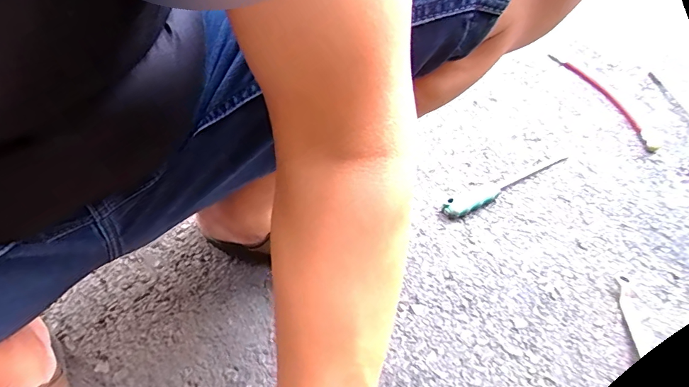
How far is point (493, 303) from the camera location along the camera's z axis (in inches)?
20.11

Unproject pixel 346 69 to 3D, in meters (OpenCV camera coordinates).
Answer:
(0.001, -0.050, 0.168)

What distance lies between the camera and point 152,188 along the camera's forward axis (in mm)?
302

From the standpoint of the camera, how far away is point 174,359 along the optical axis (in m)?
0.449

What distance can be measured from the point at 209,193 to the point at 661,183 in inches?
27.34

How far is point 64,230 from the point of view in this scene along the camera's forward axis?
262 mm

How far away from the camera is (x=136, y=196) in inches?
11.67

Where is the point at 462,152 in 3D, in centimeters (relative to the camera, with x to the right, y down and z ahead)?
(19.4, -6.8, 68.8)

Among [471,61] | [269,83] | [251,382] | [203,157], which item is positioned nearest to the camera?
[269,83]

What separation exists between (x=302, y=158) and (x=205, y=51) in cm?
12.9

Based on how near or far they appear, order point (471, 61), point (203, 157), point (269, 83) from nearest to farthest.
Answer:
point (269, 83)
point (471, 61)
point (203, 157)

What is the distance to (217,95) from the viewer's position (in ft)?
0.924

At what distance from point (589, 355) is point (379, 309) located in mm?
385

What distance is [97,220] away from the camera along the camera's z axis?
0.283m

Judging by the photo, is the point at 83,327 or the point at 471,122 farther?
the point at 471,122

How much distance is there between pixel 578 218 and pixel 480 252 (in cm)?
17.4

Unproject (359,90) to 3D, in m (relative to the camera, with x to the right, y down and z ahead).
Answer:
(0.006, -0.044, 0.177)

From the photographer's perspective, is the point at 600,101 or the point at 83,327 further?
the point at 600,101

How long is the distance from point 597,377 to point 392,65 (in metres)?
0.456

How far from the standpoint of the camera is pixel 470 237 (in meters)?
0.575

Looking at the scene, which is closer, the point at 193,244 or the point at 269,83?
the point at 269,83

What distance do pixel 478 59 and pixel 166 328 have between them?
42.4 cm

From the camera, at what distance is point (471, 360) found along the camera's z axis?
1.530 feet
